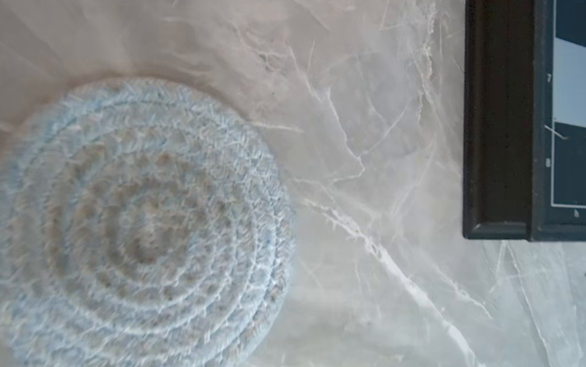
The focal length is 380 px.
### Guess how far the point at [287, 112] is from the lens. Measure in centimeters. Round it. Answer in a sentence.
From the lens, the point at [287, 112] is about 16 cm away.

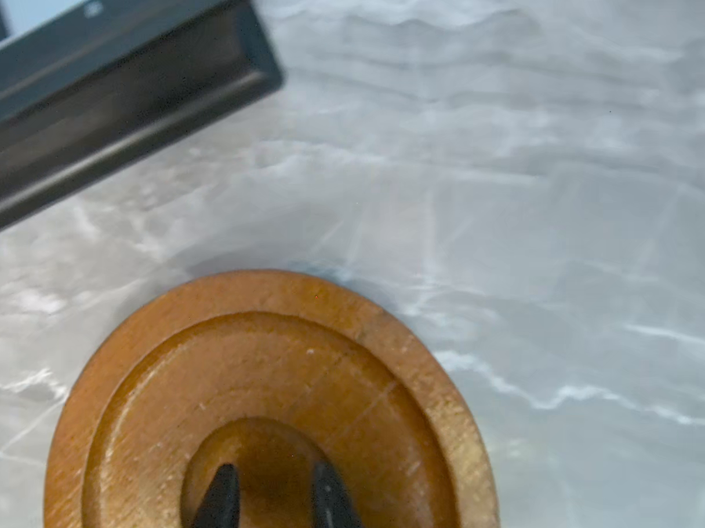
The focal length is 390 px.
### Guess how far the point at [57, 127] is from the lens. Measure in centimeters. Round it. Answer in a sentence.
From the lens, the point at [57, 127] is about 8 cm away.

